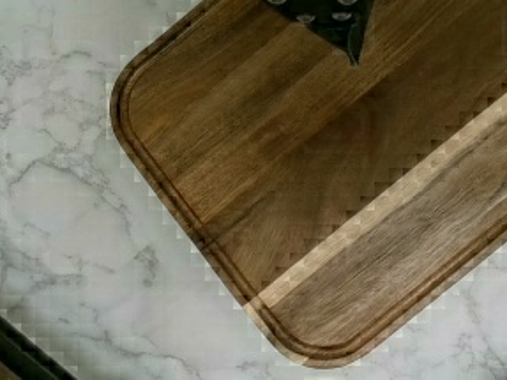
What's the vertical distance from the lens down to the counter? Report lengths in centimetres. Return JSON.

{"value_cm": 45.3}

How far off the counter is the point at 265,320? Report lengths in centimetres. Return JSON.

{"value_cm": 1.5}

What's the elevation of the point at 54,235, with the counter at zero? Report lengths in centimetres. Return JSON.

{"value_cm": 0.0}

